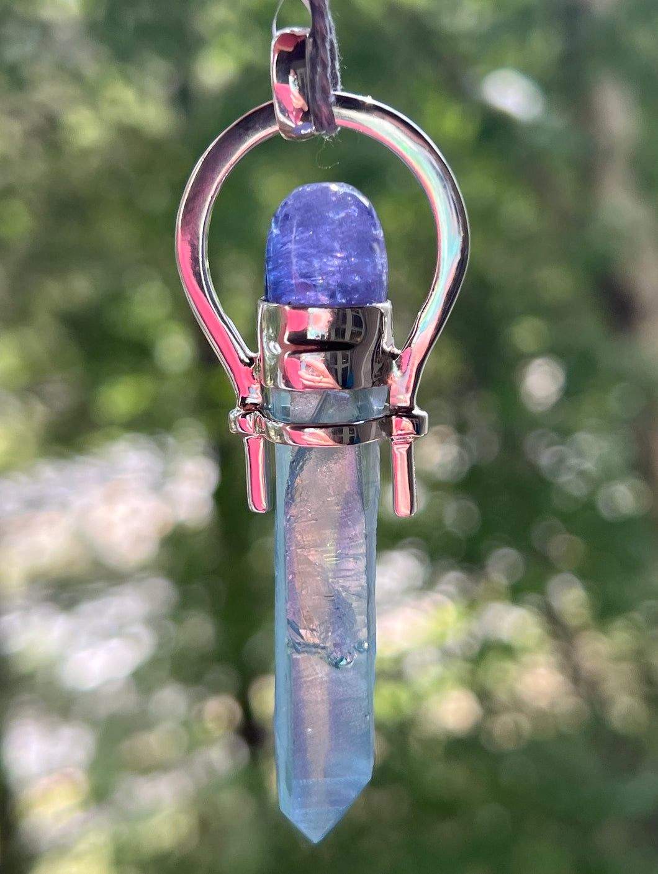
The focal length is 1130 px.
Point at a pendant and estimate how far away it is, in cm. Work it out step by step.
Location: (323, 414)
Edges: (298, 28), (323, 835)
Span in the image = sqrt((323 - 298)^2 + (835 - 28)^2) = 807 px
Real span: about 6.2 cm
Depth = focal length * real span / span in the image = 1130 * 6.2 / 807 = 8.7 cm
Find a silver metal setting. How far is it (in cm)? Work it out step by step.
Location: (354, 363)
Edges: (267, 507), (288, 53)
Span in the image = sqrt((288 - 267)^2 + (507 - 53)^2) = 454 px
Real span: about 3.4 cm
Depth = focal length * real span / span in the image = 1130 * 3.4 / 454 = 8.5 cm
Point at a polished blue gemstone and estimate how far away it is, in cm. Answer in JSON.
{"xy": [326, 249], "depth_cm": 8.2}
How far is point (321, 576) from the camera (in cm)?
8.7
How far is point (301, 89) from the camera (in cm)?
8.3
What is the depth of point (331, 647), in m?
0.09
